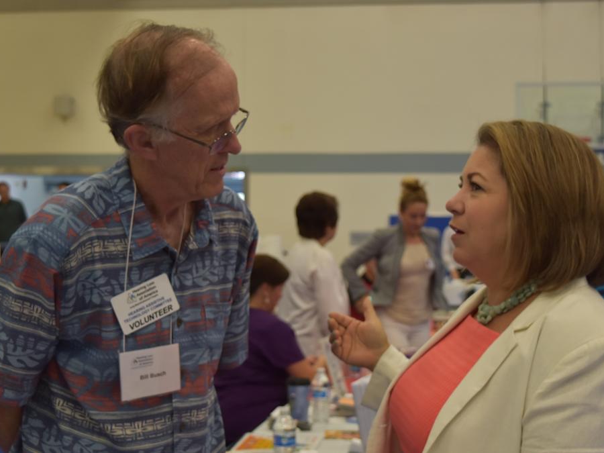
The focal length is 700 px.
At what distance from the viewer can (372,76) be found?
32.7 feet

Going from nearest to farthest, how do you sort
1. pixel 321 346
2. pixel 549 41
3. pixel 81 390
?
pixel 81 390 → pixel 321 346 → pixel 549 41

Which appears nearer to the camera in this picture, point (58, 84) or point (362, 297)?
point (362, 297)

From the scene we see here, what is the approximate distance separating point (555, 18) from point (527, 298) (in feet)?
31.4

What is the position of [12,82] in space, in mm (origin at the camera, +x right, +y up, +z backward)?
(-4280, 2123, -10426)

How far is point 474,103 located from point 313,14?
8.65ft

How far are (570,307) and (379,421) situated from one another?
55 cm

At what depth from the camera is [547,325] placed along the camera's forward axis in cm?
119

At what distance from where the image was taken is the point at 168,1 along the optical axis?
1036cm

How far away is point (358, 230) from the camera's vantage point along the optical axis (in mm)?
9889

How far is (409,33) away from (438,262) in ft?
20.2

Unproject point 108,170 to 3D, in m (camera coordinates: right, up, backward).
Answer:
(-0.38, 0.11, -1.40)

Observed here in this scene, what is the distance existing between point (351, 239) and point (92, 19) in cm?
503

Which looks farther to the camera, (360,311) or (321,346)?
(360,311)

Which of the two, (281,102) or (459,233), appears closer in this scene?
(459,233)

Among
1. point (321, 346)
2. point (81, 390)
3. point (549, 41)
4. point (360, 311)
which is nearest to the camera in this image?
point (81, 390)

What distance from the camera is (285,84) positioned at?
33.0 feet

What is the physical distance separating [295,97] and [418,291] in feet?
19.5

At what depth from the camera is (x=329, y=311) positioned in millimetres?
4186

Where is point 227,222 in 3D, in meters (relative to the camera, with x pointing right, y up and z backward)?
(-0.16, 0.01, -1.53)

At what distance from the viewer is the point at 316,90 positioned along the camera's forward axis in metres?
10.0

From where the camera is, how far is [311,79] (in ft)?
32.9

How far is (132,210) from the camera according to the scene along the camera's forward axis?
134 cm
